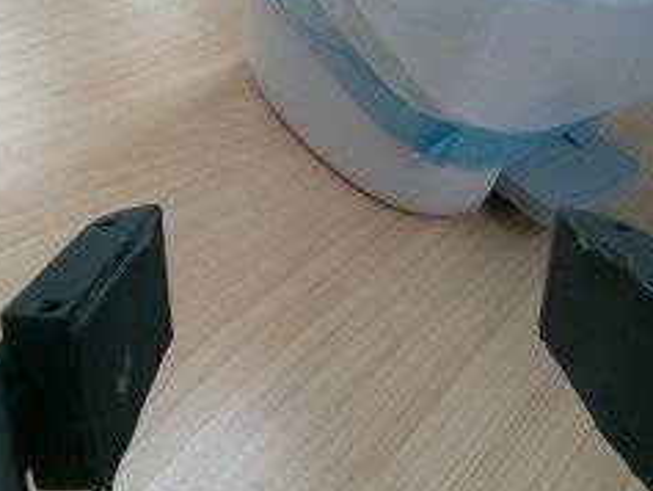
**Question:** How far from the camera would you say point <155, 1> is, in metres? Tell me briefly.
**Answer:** From where the picture was taken, point <155, 1> is about 0.374 metres away.

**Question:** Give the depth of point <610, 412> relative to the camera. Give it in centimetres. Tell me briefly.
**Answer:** Point <610, 412> appears at a camera distance of 8.9 centimetres.

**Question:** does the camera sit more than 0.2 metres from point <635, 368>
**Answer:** No

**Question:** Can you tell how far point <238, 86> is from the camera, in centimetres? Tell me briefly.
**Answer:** The camera sees point <238, 86> at a depth of 32.7 centimetres.

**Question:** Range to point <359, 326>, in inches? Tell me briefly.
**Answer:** The camera sees point <359, 326> at a depth of 9.2 inches.

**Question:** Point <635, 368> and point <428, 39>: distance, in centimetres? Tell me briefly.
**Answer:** distance from point <635, 368> to point <428, 39> is roughly 13.2 centimetres

